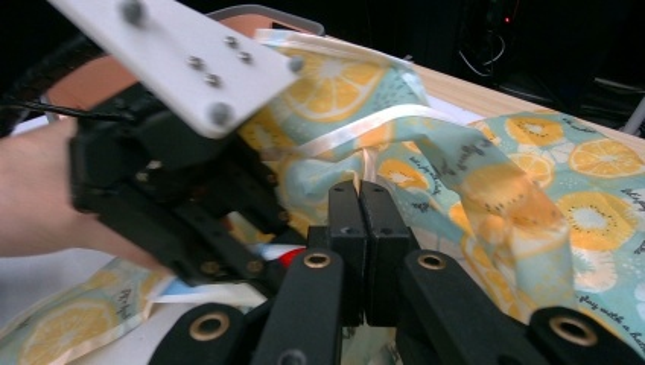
Is point <536, 34> set back farther from the camera than the pale strap @ <379, 122>? Write 1 for yes and 0 for no. 1
How much farther than point <57, 151> is point <478, 46> from the camera? Round it. Don't use digits. One hundred thirty-nine centimetres
Determine the distance from point <469, 92> to the pale strap @ <379, 122>. Round it. Don't use digits. Thirty-four centimetres
